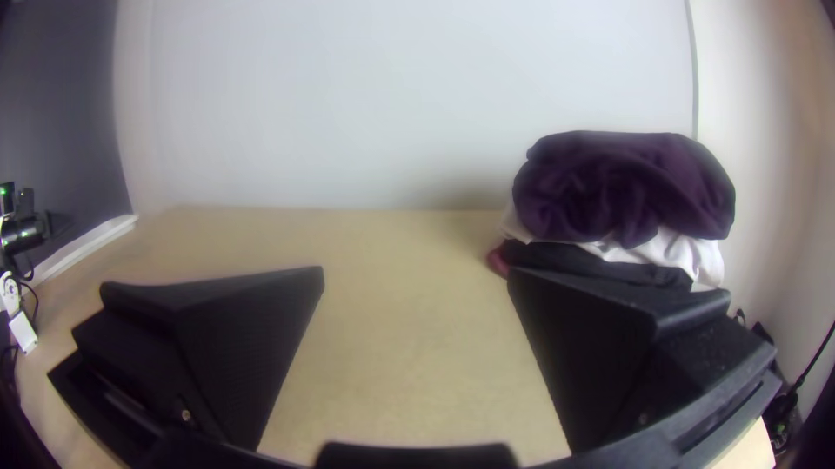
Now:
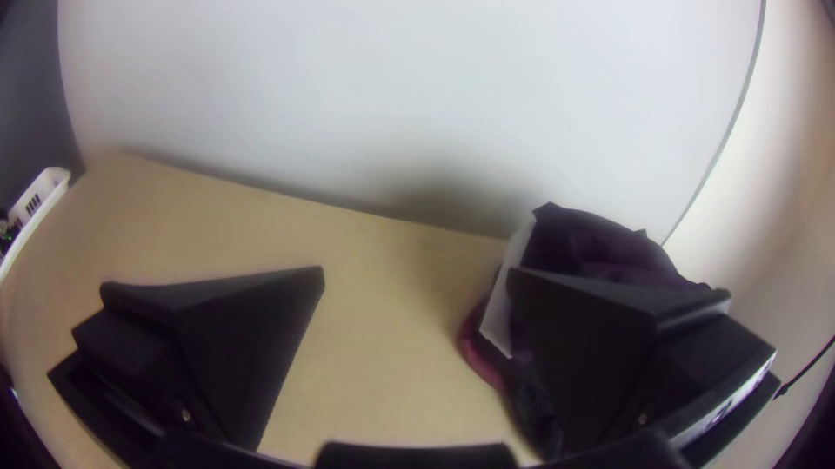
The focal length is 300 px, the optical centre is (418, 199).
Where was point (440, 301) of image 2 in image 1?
[472, 244]
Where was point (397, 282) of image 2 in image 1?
[435, 239]
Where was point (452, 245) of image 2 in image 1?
[480, 217]
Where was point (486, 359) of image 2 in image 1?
[514, 262]
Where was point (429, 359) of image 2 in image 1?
[464, 275]
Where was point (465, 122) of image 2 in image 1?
[473, 131]
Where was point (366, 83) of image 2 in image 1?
[394, 118]
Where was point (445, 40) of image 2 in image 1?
[443, 73]
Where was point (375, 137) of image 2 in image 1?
[408, 160]
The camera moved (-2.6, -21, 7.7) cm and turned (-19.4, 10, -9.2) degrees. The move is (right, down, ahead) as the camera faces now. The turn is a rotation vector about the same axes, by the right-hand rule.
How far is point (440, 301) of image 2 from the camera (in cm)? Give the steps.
In image 1: (472, 244)
Lens distortion: small
Without the rotation = (472, 244) rotated by (19.4, -10, 9.2) degrees = (419, 145)
Shift in y = 145 - 301 = -156 px
Pixels from centre = 145 - 199 = -54 px
Depth = (focal length * move down - pixels from centre * move ahead) / shift = (300 * (-21) - (-54) * 7.7) / (-156) = (-6300 - (-415.8)) / (-156) = -5884.2 / (-156) = 37.7 cm
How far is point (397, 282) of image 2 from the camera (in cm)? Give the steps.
In image 1: (435, 239)
Lens distortion: small
Without the rotation = (435, 239) rotated by (19.4, -10, 9.2) degrees = (384, 134)
Shift in y = 134 - 282 = -148 px
Pixels from centre = 134 - 199 = -65 px
Depth = (focal length * move down - pixels from centre * move ahead) / shift = (300 * (-21) - (-65) * 7.7) / (-148) = (-6300 - (-500.5)) / (-148) = -5799.5 / (-148) = 39.2 cm
